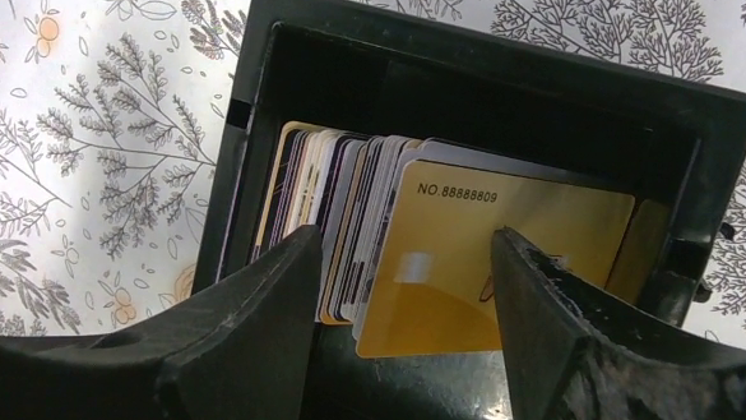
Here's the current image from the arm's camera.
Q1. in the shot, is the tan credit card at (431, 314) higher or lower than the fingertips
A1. Lower.

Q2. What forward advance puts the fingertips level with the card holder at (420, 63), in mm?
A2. Approximately 23 mm.

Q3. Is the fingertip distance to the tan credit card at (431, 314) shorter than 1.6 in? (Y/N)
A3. Y

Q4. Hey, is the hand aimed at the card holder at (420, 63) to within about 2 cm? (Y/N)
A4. N

